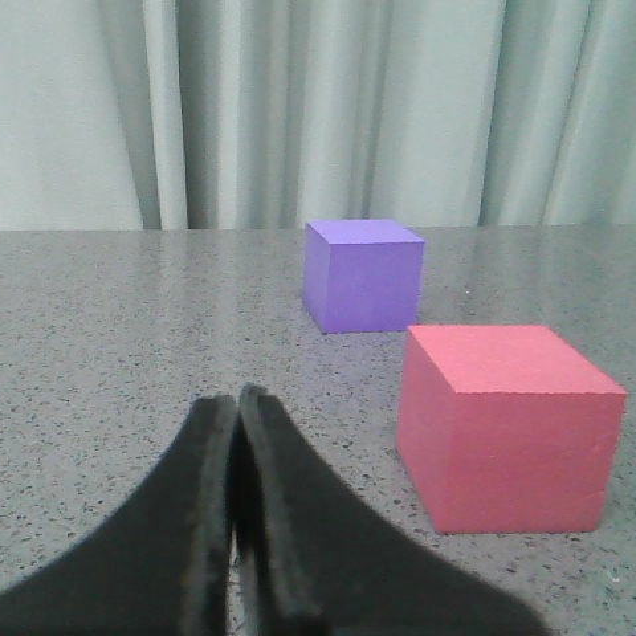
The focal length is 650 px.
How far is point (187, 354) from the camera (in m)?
0.382
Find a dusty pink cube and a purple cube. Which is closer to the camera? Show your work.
Dusty pink cube: pixel (512, 420), depth ≈ 22.6 cm
Purple cube: pixel (361, 264), depth ≈ 39.9 cm
Compare the depths: 22.6 < 39.9
Closer: dusty pink cube
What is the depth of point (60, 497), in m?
0.257
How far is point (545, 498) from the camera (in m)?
0.236
